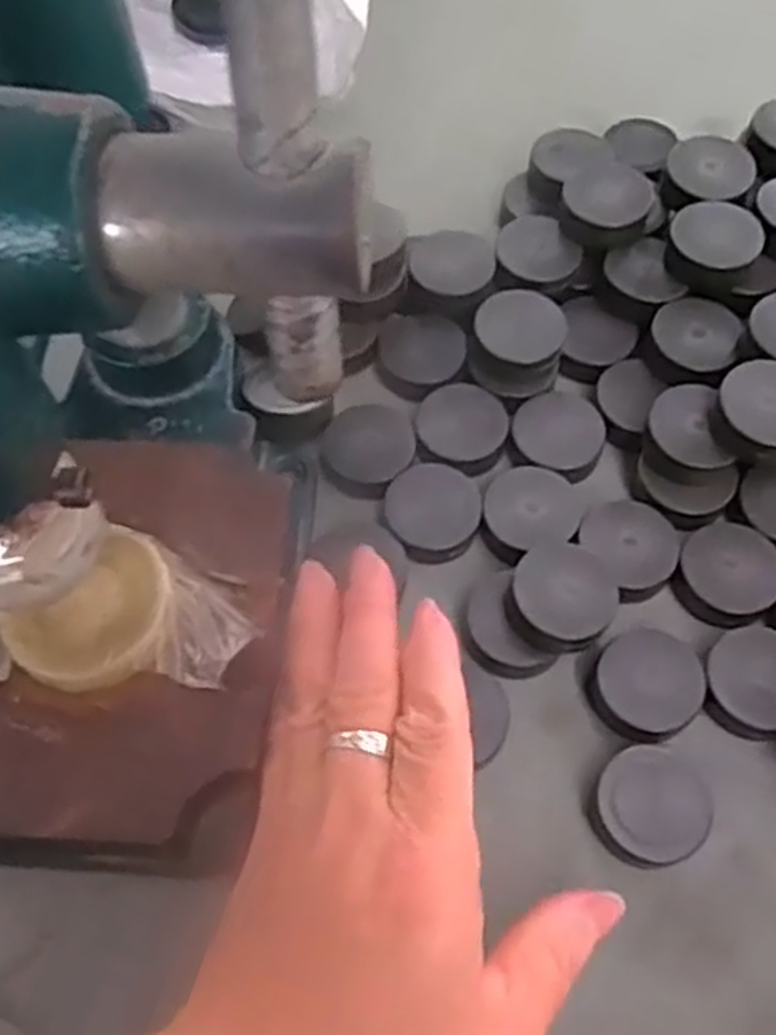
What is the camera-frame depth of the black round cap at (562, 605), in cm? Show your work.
Edge pixels: (507, 598), (618, 598)
True size parallel to the image plane ~ 3.6 cm
Size in the image = 618 - 507 = 111 px
Focal length ~ 940 px
Depth = focal length * true size / size in the image = 940 * 3.6 / 111 = 30.5 cm
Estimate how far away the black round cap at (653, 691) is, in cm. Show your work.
Edge pixels: (585, 687), (706, 687)
True size parallel to the image plane ~ 3.7 cm
Size in the image = 706 - 585 = 121 px
Depth = focal length * true size / size in the image = 940 * 3.7 / 121 = 28.7 cm
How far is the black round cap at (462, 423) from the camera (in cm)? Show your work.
Edge pixels: (414, 427), (509, 427)
True size parallel to the image plane ~ 3.4 cm
Size in the image = 509 - 414 = 95 px
Depth = focal length * true size / size in the image = 940 * 3.4 / 95 = 33.6 cm
